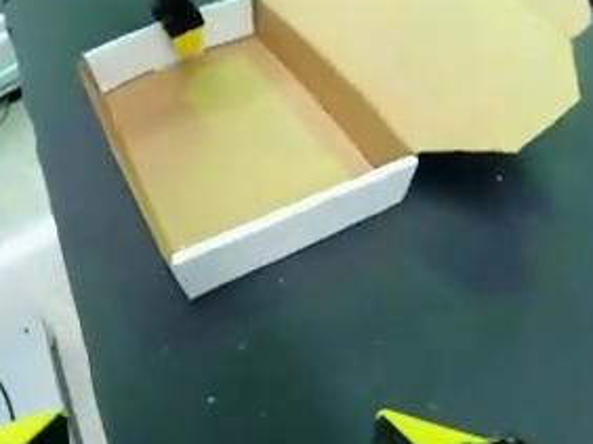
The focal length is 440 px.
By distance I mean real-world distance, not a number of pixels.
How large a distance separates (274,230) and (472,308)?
4.73 inches

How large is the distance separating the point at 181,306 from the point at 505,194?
8.66 inches

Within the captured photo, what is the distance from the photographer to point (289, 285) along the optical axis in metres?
0.238

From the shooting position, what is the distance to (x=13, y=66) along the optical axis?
131.2 cm

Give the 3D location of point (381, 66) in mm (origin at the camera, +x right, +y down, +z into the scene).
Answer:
(57, -99, 267)

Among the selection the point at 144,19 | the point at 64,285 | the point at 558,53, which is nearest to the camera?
the point at 558,53

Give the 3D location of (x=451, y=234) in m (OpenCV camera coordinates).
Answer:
(0.095, 0.007, 0.258)

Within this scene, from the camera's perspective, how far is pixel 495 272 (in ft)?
0.805

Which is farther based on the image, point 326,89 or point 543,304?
point 326,89

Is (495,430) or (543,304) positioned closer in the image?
(495,430)

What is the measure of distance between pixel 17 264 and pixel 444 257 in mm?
1196

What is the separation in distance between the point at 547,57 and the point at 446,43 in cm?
6.7

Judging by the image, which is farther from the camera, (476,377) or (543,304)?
(543,304)

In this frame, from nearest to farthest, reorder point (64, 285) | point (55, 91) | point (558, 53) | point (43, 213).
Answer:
point (558, 53)
point (55, 91)
point (64, 285)
point (43, 213)

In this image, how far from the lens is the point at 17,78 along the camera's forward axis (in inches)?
53.61

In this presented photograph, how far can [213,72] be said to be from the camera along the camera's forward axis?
331 millimetres

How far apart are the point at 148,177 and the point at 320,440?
0.190 m

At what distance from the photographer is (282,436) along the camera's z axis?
0.195 metres

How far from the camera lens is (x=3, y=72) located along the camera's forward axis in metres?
1.305

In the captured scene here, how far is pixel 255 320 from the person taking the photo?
0.226 meters

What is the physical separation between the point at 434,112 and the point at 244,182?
12.3 cm

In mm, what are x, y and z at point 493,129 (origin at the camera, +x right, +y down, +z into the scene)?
(111, -52, 226)

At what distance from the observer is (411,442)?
0.288 feet
